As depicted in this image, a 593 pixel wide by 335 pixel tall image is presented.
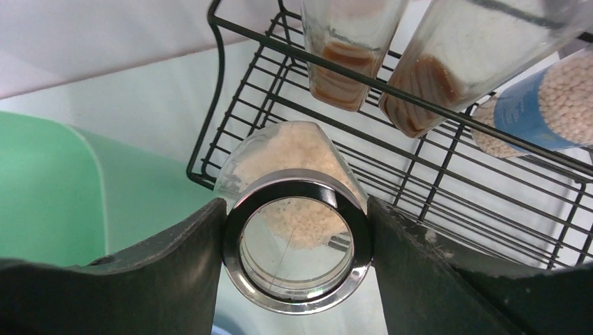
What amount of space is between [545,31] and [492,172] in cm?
33.2

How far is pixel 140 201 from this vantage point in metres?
0.220

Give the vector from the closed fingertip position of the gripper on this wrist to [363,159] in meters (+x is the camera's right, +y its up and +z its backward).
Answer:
(0.091, 0.030, -0.271)

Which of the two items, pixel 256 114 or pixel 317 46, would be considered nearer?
pixel 317 46

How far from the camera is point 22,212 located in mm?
320

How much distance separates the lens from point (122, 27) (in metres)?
0.380

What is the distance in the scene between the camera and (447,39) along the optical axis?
0.158m

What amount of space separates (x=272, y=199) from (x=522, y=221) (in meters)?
0.427

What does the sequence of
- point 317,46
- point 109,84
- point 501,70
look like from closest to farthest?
point 501,70 → point 317,46 → point 109,84

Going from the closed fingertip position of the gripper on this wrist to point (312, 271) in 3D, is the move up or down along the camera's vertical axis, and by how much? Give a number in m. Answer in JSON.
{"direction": "down", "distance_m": 0.028}

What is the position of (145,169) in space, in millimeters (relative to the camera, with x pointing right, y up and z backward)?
(-123, 0, -240)

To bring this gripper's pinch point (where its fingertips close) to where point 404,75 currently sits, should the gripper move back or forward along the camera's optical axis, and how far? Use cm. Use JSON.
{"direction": "forward", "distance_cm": 6.1}

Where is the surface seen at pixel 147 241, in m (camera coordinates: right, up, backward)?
(-0.043, -0.021, -0.085)

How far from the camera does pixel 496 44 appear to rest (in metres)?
0.141

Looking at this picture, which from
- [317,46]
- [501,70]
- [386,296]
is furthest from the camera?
[317,46]

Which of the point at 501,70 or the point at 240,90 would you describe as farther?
the point at 240,90

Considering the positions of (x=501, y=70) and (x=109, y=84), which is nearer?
(x=501, y=70)

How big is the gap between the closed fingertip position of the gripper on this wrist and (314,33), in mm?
104

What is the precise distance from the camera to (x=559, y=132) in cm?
18.7

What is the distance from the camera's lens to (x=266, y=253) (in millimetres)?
134

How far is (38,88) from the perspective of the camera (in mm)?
473

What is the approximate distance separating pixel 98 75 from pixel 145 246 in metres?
0.499

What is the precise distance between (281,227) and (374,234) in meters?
0.040

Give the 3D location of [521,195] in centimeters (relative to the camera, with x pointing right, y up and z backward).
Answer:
(30.3, -3.6, -40.6)

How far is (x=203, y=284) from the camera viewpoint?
0.335 feet

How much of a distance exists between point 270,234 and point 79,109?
481 mm

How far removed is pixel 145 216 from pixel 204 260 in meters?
0.147
